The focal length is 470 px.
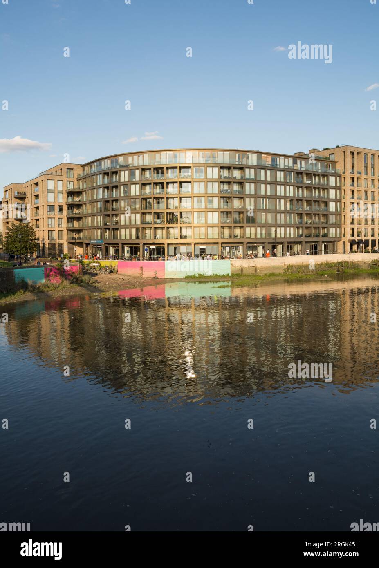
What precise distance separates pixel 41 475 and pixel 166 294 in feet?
154

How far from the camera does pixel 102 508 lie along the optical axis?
1396cm

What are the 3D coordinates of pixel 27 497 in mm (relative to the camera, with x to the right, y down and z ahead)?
(-4975, 6561, 14492)

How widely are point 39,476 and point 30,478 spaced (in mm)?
296

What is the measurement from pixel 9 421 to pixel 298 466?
39.3 feet

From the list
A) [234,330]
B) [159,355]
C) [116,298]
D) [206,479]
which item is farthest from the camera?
[116,298]

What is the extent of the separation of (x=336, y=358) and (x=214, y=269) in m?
51.4

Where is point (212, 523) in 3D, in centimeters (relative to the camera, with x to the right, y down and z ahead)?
(64, 672, 1324)

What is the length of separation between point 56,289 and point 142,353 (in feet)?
119

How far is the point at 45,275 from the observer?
6384 centimetres

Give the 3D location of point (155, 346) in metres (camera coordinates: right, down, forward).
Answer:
(-2.36, 4.33, 32.84)

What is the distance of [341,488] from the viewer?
47.9 ft

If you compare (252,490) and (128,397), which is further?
(128,397)

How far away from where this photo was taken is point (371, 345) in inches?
1246

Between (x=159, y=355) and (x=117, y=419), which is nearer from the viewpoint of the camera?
(x=117, y=419)

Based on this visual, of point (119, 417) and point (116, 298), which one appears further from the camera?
point (116, 298)

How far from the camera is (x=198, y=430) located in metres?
18.7

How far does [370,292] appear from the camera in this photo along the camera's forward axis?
6181 cm

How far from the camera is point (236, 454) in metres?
16.8

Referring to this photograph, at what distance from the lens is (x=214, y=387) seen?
2372 centimetres

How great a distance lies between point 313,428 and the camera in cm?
1881

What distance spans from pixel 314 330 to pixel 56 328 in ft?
69.1
